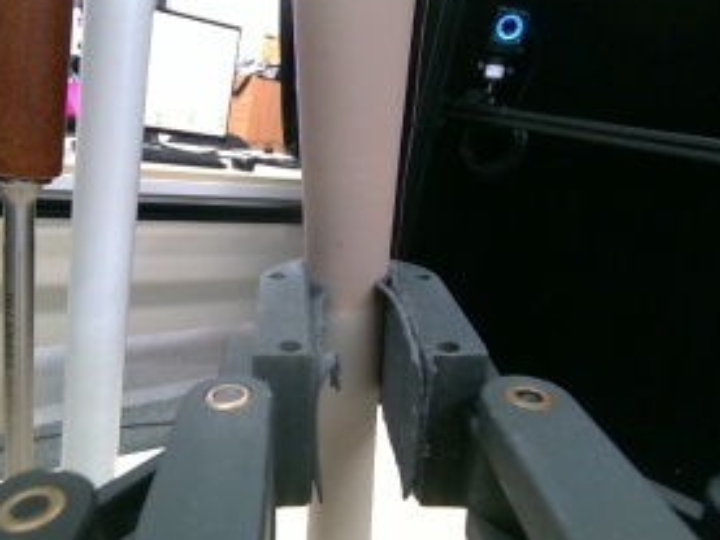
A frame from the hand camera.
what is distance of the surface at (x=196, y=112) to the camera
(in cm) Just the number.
168.3
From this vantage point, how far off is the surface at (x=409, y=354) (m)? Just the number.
0.082
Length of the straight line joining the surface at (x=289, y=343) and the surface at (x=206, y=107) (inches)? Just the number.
69.6
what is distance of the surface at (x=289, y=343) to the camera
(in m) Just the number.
0.078
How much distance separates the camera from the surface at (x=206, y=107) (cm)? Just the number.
170.4
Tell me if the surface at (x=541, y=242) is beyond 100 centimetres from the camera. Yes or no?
Yes
